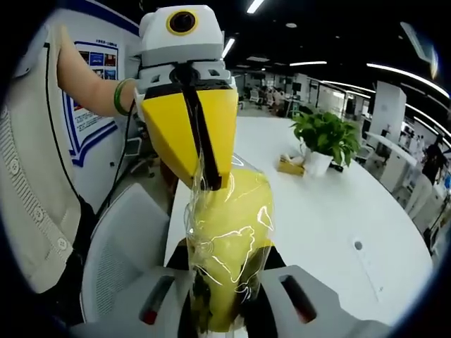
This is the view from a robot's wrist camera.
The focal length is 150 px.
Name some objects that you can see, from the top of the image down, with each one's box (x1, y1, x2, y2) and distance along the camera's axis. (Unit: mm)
green potted plant: [291, 112, 359, 175]; 517 mm
yellow tissue box: [277, 156, 305, 176]; 663 mm

